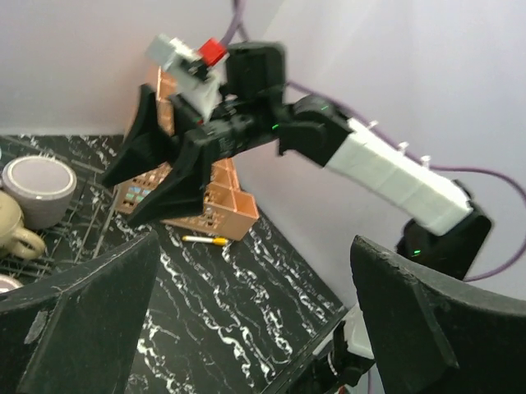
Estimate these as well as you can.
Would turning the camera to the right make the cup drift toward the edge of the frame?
Yes.
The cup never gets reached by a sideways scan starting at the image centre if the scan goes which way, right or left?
Right.
